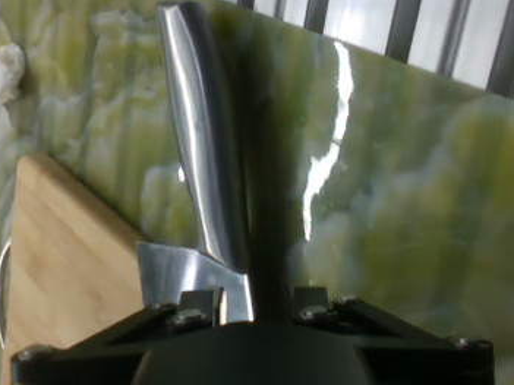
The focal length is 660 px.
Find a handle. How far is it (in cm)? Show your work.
Position in the image: (198, 87)
Opposite edges: (182, 2), (231, 267)
Size in the image = √((231 − 182)² + (267 − 2)²) = 269 px
Real size ≈ 11.3 cm
Distance from the camera = focal length × real size / size in the image = 660 × 11.3 / 269 = 27.7 cm
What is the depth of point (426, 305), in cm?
23.8
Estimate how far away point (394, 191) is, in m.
0.242
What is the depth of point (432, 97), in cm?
22.6
